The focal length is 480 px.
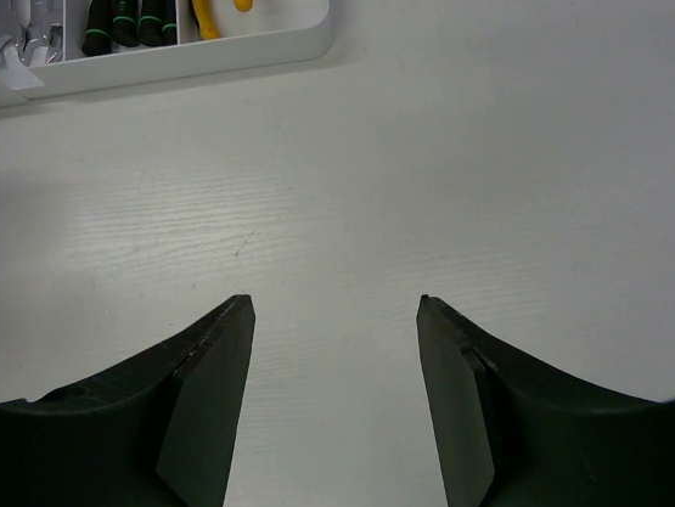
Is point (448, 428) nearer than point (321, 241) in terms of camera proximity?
Yes

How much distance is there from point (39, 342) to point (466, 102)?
0.33m

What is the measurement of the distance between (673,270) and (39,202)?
42.7 cm

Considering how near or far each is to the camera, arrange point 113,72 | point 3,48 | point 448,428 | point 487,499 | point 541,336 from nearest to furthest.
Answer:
point 487,499, point 448,428, point 541,336, point 113,72, point 3,48

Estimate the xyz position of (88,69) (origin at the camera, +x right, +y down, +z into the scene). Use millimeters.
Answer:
(-170, -126, 319)

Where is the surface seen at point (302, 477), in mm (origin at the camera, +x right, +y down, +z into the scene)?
(-22, 137, 295)

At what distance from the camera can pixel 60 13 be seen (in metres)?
0.35

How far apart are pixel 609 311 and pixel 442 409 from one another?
0.23 metres

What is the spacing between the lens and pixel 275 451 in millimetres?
298

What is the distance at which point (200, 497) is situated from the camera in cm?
9.7

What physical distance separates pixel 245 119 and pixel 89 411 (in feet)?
0.98

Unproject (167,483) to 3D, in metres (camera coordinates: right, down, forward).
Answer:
(-0.028, 0.038, 0.080)

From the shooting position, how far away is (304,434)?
0.30 m

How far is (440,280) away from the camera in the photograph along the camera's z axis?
308mm

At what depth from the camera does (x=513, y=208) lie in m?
0.31

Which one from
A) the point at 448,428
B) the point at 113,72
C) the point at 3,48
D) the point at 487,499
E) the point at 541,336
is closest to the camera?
the point at 487,499

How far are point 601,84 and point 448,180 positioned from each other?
4.93 inches

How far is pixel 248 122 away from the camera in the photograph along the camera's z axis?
1.096 ft

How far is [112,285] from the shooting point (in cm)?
32.2

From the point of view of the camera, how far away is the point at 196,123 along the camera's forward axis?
33.7 cm

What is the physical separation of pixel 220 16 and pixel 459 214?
0.740ft

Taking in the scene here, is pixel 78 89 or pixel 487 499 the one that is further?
pixel 78 89

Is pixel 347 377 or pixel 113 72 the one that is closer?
pixel 347 377
